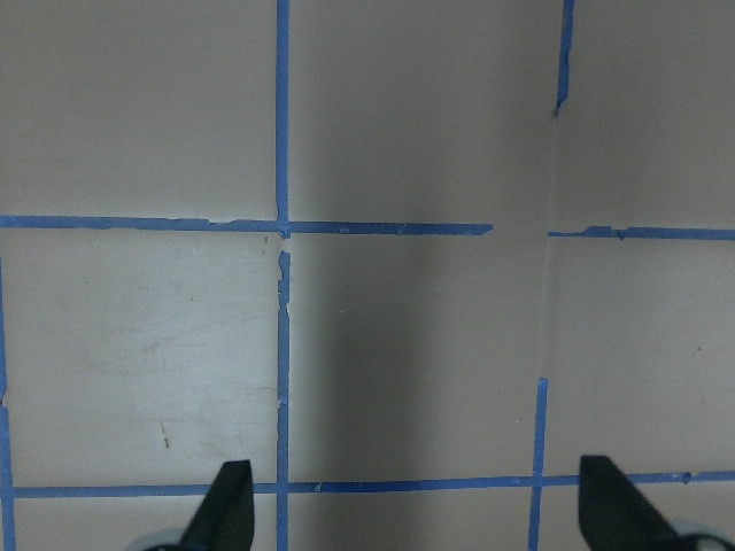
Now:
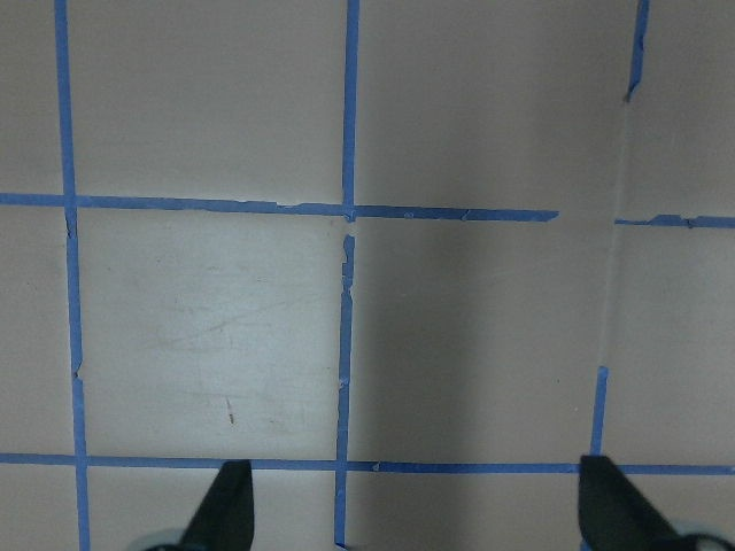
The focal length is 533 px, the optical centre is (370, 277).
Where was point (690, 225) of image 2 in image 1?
[621, 236]
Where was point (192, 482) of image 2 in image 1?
[125, 512]
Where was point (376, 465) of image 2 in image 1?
[318, 486]
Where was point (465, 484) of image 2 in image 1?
[411, 503]
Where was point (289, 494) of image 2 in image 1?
hidden
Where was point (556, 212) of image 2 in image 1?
[490, 226]
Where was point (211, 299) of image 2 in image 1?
[143, 319]
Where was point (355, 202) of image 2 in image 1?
[289, 218]
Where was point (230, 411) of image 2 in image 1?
[165, 435]
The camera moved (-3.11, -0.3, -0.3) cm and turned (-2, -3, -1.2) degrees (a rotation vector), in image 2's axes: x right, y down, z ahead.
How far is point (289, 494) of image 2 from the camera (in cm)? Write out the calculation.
Match in image 1: hidden, so can't triangulate
Depth by eye ~ 50.6 cm
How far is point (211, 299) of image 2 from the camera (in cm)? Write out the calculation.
Match in image 1: (143, 319)
Lens distortion: small
Without the rotation = (143, 319) rotated by (2, 3, 1.2) degrees = (175, 295)
Shift in x = 175 - 211 = -36 px
Pixels from centre = 175 - 370 = -195 px
Depth = (focal length * move right - pixels from centre * move ahead) / shift = (533 * (-3.11) - (-195) * (-0.3)) / (-36) = (-1657.63 - 58.5) / (-36) = -1716.13 / (-36) = 47.7 cm
